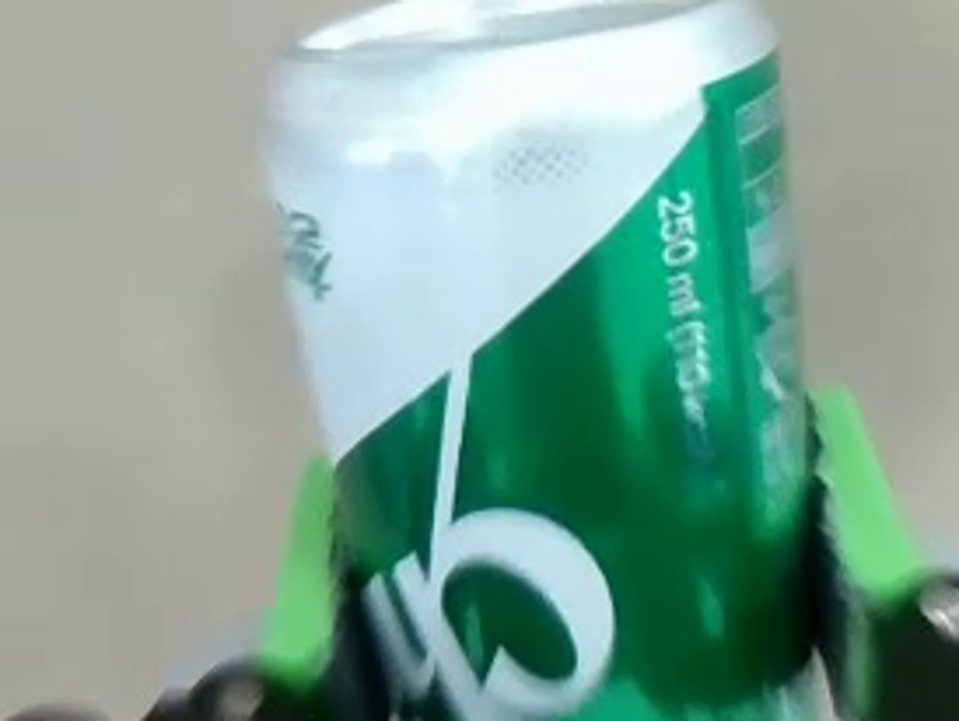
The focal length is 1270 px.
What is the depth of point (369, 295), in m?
0.11
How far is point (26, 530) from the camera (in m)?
0.27
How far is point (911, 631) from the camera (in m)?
0.10
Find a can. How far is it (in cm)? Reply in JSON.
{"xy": [526, 176], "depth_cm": 10.7}
